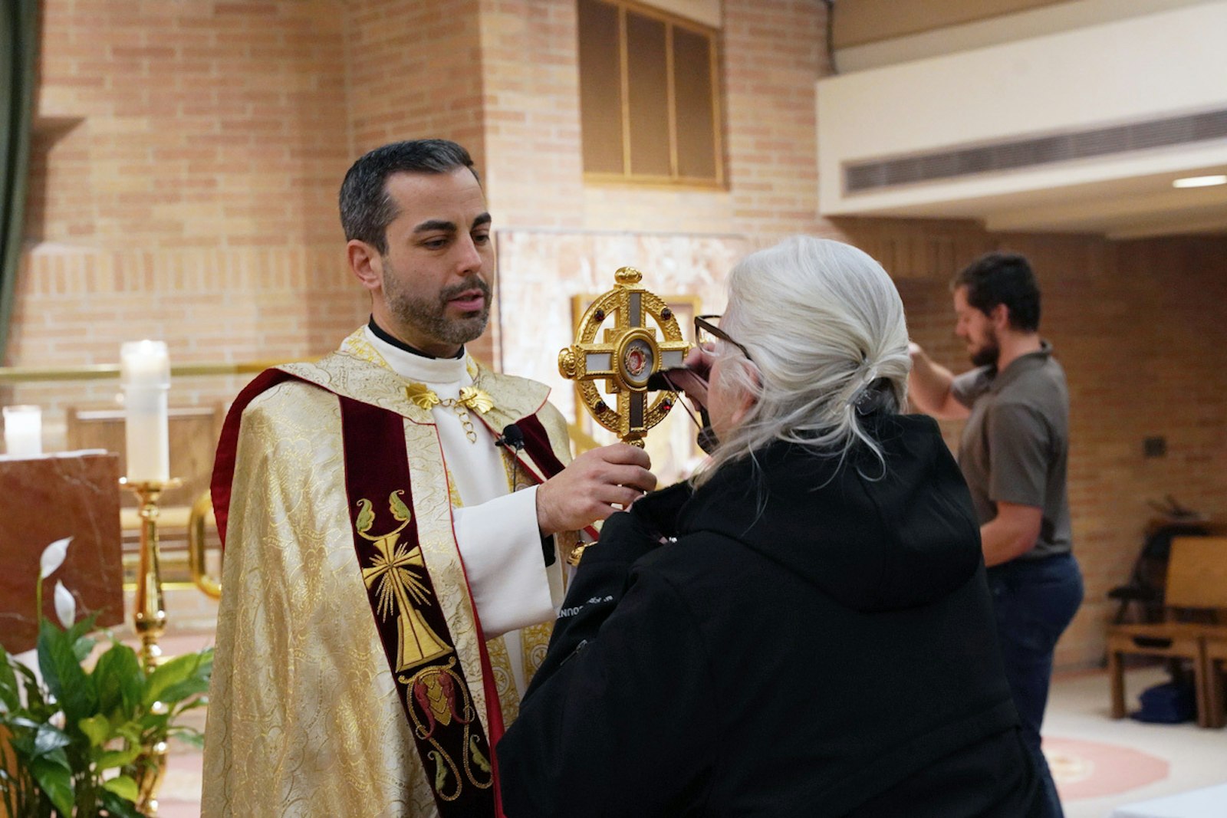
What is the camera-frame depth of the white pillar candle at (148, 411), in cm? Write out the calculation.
Edges: (145, 340), (149, 481)
Real size across the view: about 32.3 cm
Size in the image = sqrt((149 - 145)^2 + (481 - 340)^2) = 141 px
Focal length: about 1430 px
Distance from the camera = focal length * real size / size in the image = 1430 * 32.3 / 141 = 327.6 cm
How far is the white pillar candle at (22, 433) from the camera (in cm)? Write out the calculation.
Edges: (22, 404), (22, 456)
Real size across the view: about 12.8 cm
Size in the image = 456 - 404 = 52 px
Distance from the camera = focal length * real size / size in the image = 1430 * 12.8 / 52 = 352.0 cm
